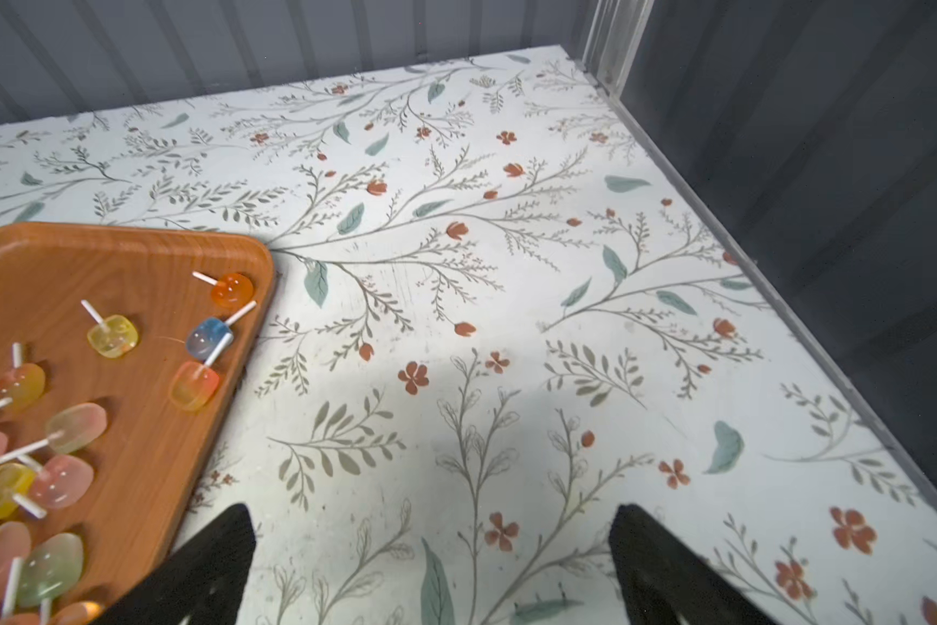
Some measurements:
Q1. tcp to the brown tray at (x=11, y=288) along the approach axis, how far
I need it in mm. No need to be exact. Digits only.
A1. 150

Q2. I'm aiming for the brown tray at (x=11, y=288): left or right from here?
A2. left

Q3. In the wrist camera's image, what's the vertical gap between the brown tray at (x=11, y=288) and the gripper's pointing direction? I need it in mm. No need to be exact. Digits only. Use signs: + is up.
A3. +1

